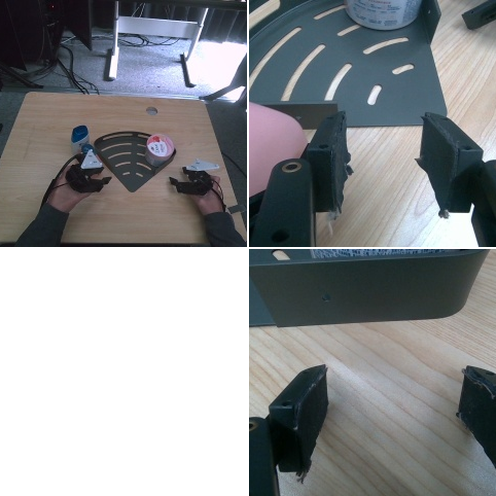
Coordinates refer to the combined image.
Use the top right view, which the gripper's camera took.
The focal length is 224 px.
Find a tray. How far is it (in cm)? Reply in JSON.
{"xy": [393, 98], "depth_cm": 21.4}
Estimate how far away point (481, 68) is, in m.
0.239
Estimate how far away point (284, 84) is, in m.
0.219
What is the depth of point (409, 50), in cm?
24.5
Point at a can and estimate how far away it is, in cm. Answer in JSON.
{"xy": [383, 13], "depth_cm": 23.7}
